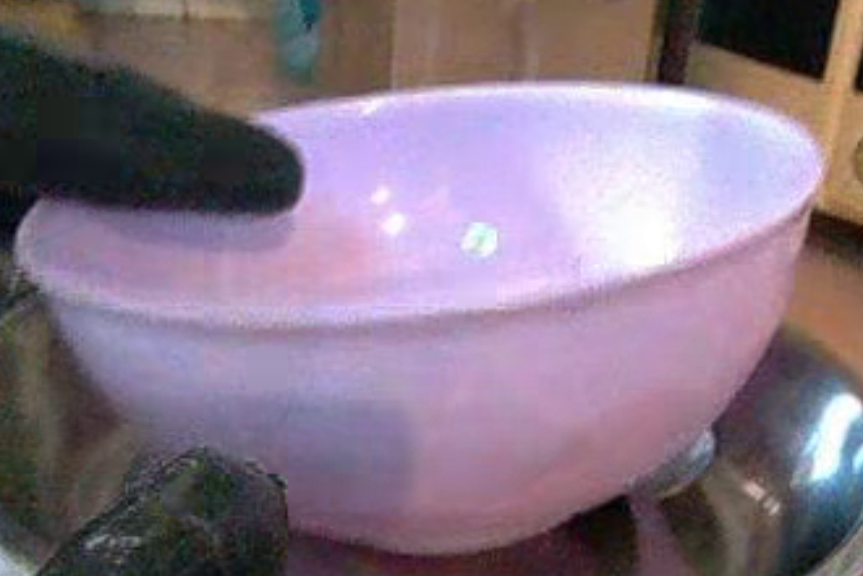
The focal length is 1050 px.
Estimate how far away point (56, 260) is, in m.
0.171
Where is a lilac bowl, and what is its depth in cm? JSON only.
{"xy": [414, 407], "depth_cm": 14.5}
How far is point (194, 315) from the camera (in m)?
0.135
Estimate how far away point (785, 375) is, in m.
0.224
